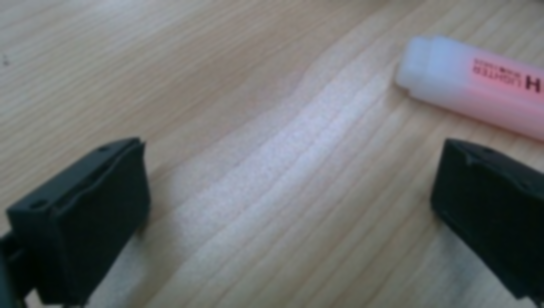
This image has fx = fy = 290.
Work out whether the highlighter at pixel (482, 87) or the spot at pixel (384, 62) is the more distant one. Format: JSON {"value": "spot at pixel (384, 62)"}
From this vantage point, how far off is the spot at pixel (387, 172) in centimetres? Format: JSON {"value_cm": 10.0}
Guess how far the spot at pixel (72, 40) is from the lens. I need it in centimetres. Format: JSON {"value_cm": 12.1}
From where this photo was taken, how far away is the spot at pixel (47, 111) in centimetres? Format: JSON {"value_cm": 10.8}
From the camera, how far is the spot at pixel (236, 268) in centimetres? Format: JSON {"value_cm": 8.8}
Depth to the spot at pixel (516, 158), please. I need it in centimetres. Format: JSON {"value_cm": 10.3}
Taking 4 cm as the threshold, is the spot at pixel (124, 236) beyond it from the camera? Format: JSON {"value": true}
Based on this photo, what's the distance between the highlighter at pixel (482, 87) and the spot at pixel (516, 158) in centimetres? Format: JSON {"value_cm": 2.9}
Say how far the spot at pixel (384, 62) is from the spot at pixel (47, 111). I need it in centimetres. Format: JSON {"value_cm": 13.3}
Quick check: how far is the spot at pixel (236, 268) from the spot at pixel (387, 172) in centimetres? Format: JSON {"value_cm": 5.9}
